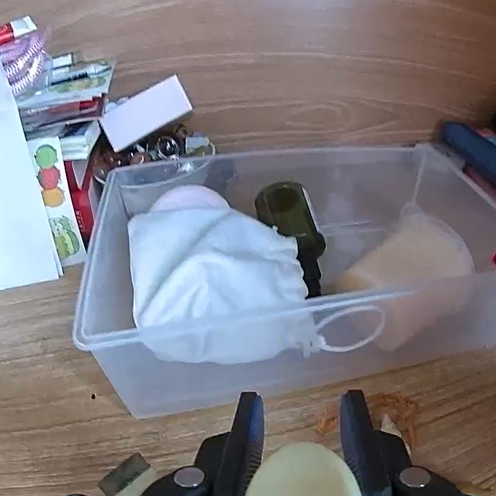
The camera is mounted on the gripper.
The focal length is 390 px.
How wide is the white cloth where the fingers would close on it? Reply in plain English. 9.2 centimeters
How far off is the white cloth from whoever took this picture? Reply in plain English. The camera is 18.7 centimeters from the white cloth.
